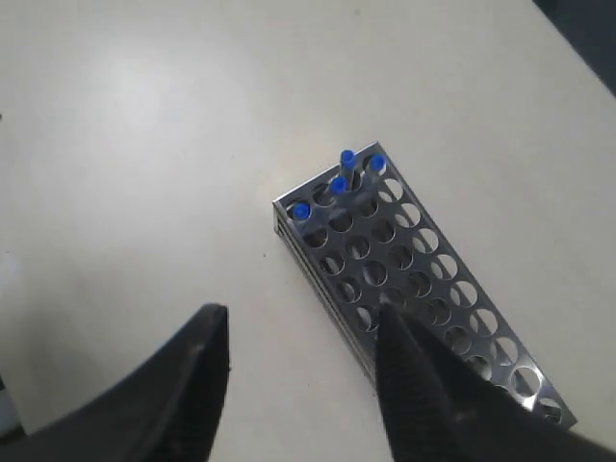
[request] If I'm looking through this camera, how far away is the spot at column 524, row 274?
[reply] 18.5 in
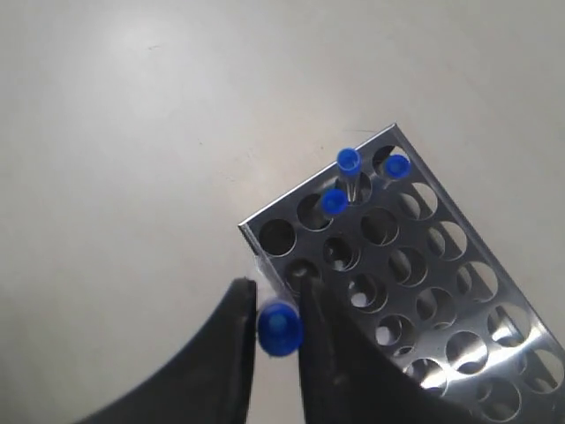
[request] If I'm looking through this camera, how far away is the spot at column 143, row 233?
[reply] 13.4 in
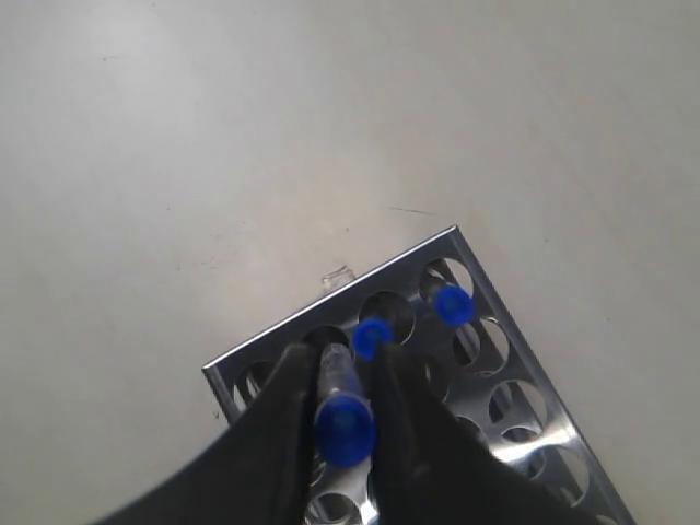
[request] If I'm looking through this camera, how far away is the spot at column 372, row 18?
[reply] 12.6 in
